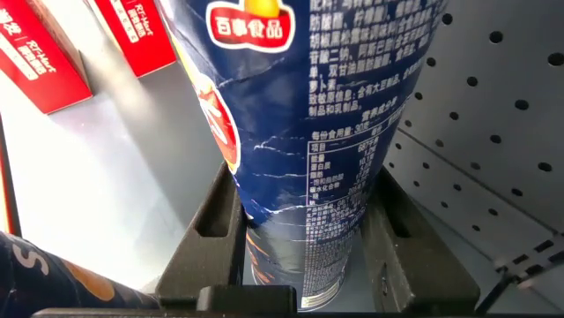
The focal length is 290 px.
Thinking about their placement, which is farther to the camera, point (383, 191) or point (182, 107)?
point (182, 107)

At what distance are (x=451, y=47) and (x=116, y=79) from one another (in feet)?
1.393

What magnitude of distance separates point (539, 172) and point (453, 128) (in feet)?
0.149

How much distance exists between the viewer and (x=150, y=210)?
279 millimetres

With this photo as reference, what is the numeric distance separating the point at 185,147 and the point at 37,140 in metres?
0.197

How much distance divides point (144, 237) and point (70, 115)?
23.4 cm

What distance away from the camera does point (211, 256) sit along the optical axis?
0.078 meters

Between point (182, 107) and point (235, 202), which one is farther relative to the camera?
point (182, 107)

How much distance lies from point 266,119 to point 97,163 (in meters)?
0.337

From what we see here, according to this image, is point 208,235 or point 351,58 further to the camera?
point 208,235

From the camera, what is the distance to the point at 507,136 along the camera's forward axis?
0.477 ft

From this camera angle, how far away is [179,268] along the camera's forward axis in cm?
7.5

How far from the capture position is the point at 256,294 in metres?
0.065

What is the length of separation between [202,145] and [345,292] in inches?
8.33

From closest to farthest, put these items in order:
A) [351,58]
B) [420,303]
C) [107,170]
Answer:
1. [351,58]
2. [420,303]
3. [107,170]

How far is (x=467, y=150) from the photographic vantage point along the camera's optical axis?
6.68 inches

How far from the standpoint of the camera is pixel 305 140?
0.199 ft

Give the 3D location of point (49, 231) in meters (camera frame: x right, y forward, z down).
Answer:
(-0.221, 0.272, 0.068)

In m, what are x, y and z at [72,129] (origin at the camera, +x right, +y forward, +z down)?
(-0.266, 0.363, -0.038)

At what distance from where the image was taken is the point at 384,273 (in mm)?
85

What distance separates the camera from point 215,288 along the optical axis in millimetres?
66

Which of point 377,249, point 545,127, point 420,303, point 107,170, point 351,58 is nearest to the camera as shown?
point 351,58

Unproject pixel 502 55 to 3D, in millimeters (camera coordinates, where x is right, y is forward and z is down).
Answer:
(97, 128, -46)
